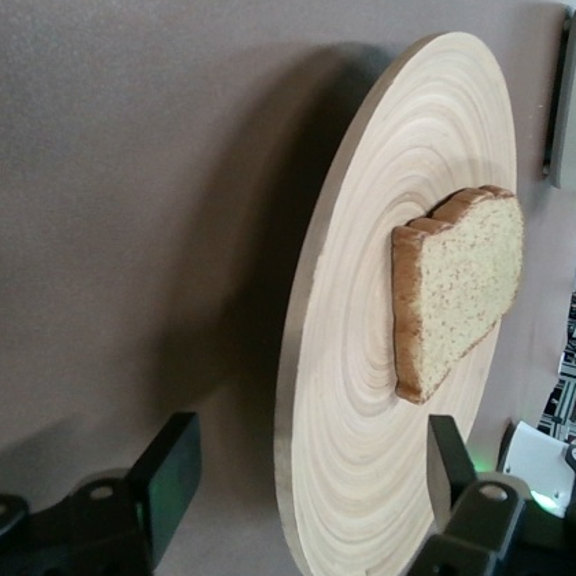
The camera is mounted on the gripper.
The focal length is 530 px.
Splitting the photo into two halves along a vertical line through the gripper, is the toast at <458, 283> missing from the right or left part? Left
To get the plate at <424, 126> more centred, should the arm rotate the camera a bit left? No
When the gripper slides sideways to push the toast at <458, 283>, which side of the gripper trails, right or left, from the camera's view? Left
